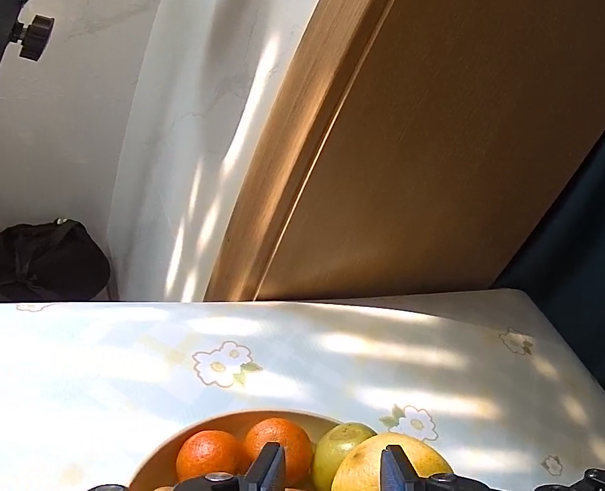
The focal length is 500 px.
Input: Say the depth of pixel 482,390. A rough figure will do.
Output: 39 centimetres
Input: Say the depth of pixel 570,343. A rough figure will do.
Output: 56 centimetres
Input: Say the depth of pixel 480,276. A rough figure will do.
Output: 54 centimetres
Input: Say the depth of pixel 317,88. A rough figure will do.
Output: 32 centimetres
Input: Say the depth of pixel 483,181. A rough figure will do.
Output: 43 centimetres
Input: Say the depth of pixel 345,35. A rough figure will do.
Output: 30 centimetres
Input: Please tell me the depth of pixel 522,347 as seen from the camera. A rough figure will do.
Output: 47 centimetres
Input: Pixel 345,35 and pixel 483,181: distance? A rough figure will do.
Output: 20 centimetres
